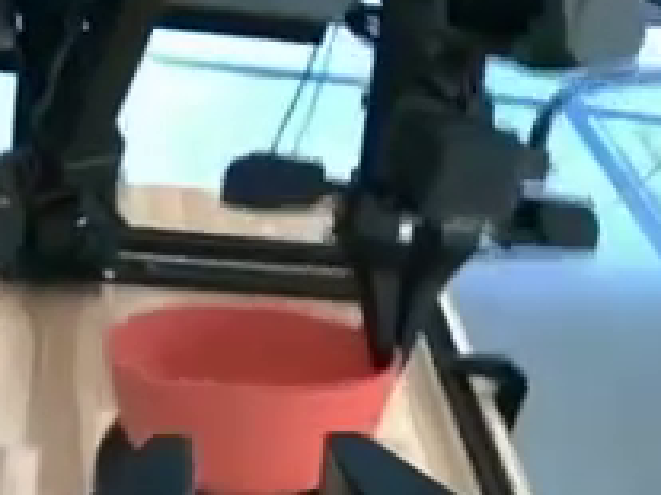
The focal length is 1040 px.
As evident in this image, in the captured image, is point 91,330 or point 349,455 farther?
point 91,330

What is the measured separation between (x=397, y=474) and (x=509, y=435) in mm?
854

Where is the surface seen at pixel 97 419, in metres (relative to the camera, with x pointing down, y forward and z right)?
(0.141, 0.824, -0.192)

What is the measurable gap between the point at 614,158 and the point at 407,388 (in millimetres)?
2585

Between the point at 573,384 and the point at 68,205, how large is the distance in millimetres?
1675

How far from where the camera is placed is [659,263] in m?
2.892

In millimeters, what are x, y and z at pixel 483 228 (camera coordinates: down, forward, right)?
(-9, 560, 77)

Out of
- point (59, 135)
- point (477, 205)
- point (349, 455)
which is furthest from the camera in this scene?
point (59, 135)

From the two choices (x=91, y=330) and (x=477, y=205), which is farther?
(x=91, y=330)

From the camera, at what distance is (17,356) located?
0.864 m

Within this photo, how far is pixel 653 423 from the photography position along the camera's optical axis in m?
2.324

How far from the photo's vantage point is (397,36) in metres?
0.547

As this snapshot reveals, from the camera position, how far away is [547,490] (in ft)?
6.820

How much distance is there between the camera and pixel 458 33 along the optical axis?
54.2 centimetres

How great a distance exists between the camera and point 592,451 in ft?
7.248

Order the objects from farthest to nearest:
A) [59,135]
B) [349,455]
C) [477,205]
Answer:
[59,135] > [477,205] > [349,455]

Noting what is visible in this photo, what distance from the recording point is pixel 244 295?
39.55 inches

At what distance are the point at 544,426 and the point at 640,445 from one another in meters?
0.200

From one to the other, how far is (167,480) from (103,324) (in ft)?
2.812

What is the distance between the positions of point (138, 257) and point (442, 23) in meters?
0.533

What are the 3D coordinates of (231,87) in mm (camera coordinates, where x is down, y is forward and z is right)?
(-484, 3168, -312)

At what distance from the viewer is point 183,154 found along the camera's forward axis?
108.68 inches
